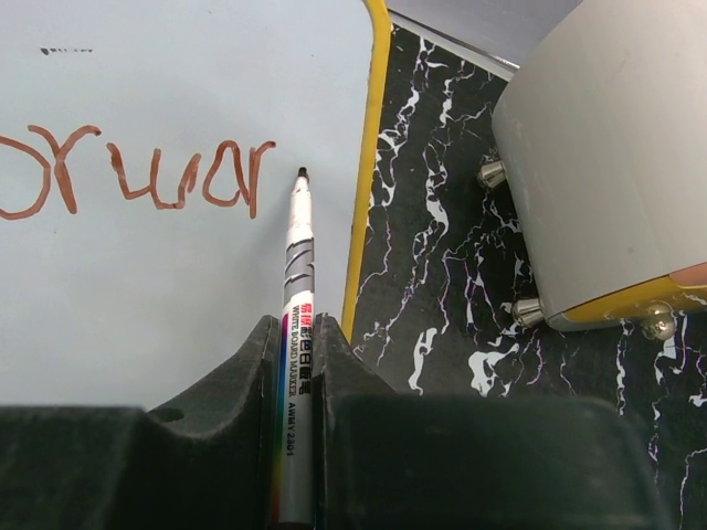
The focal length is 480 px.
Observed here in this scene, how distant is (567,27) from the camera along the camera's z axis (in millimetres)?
292

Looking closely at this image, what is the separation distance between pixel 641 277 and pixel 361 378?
21.8cm

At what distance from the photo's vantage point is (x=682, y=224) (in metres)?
0.237

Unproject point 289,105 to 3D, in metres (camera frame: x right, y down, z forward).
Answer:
(-0.023, -0.058, 0.173)

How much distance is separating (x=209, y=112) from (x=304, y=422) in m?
0.113

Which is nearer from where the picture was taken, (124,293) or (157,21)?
(157,21)

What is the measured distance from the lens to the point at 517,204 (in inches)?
14.74

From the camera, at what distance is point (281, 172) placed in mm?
186

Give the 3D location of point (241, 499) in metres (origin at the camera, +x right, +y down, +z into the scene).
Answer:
(-0.015, 0.032, 0.064)

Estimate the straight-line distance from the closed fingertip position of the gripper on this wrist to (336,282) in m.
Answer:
0.077

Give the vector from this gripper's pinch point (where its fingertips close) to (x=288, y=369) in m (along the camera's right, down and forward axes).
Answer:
(0.001, 0.008, -0.025)

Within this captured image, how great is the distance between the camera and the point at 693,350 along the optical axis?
0.452m

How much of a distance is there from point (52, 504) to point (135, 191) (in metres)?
0.165

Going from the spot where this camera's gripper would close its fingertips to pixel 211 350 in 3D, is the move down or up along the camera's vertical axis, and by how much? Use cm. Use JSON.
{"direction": "down", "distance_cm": 2.3}

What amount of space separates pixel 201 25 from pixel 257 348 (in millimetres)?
108

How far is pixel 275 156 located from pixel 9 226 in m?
0.103

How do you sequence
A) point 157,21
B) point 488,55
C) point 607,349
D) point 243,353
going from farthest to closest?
point 488,55
point 607,349
point 157,21
point 243,353

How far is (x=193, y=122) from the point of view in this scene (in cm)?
16.7

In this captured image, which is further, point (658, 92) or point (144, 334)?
point (658, 92)

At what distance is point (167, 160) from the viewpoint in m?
0.172

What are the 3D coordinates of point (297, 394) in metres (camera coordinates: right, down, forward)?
(-0.014, 0.032, 0.116)

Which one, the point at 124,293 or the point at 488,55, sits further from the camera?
the point at 488,55

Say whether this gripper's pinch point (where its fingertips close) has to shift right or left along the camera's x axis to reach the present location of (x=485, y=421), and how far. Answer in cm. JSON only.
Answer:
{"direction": "right", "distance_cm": 2.7}

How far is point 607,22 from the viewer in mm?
272

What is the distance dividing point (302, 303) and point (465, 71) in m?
0.415

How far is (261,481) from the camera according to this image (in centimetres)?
8.5

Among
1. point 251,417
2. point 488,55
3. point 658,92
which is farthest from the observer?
point 488,55
